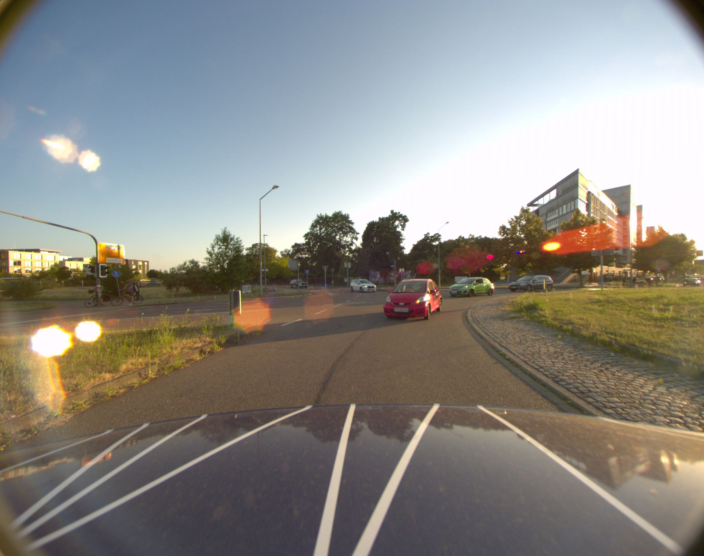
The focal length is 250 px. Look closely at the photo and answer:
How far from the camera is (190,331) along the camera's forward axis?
6.66 m

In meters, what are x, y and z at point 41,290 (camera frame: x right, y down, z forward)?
(-32.03, 1.04, 25.37)

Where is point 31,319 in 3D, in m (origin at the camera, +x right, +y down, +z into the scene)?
(-16.47, 2.00, 12.64)

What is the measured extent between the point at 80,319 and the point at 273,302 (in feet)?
32.5

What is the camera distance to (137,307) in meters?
17.9

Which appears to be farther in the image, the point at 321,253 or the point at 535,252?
the point at 321,253

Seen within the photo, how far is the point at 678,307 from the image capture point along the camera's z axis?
893 cm

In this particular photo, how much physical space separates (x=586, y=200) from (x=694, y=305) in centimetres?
8187

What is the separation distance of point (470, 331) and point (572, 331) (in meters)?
2.32

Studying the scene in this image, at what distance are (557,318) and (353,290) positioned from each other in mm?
24719

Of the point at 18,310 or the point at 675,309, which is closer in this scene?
the point at 675,309

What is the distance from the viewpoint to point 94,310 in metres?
17.4

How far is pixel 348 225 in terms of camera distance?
68.4 meters

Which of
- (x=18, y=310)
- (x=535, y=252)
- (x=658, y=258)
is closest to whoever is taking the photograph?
(x=18, y=310)

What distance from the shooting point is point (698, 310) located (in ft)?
26.6

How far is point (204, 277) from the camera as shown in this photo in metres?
27.2

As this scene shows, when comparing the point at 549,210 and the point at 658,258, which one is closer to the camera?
the point at 658,258

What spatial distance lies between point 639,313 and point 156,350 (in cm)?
1379

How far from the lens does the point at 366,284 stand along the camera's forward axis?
1142 inches

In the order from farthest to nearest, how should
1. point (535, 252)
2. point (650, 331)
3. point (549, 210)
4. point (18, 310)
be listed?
point (549, 210), point (535, 252), point (18, 310), point (650, 331)

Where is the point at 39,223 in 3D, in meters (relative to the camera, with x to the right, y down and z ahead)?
(-18.48, -3.37, 14.55)

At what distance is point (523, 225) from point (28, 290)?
2550 inches

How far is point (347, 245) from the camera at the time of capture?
2788 inches
